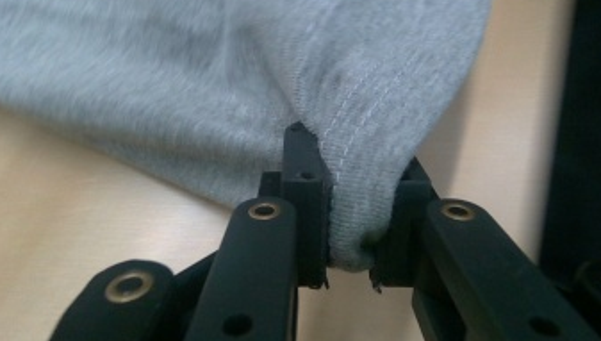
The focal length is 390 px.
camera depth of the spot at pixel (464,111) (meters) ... 0.158
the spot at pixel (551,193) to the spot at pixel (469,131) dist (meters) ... 0.050
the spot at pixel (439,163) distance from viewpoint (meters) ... 0.149
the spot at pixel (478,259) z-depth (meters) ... 0.063
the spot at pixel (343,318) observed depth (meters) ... 0.128
